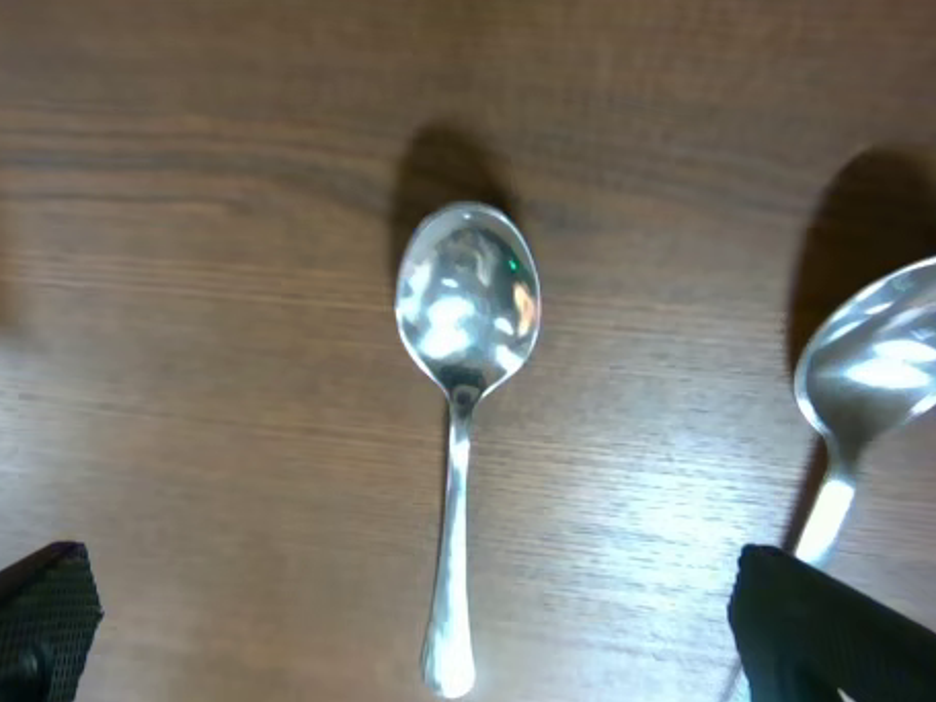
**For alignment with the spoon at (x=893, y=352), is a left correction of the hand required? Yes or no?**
No

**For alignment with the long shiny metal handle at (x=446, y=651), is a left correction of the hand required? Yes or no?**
No

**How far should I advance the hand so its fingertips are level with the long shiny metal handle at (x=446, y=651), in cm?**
10.6

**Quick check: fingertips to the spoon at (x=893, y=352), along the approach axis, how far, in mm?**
80

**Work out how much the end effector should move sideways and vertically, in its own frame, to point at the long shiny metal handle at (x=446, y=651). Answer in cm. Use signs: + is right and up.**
1.4, -14.3

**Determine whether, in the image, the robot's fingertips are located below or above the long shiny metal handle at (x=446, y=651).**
Above

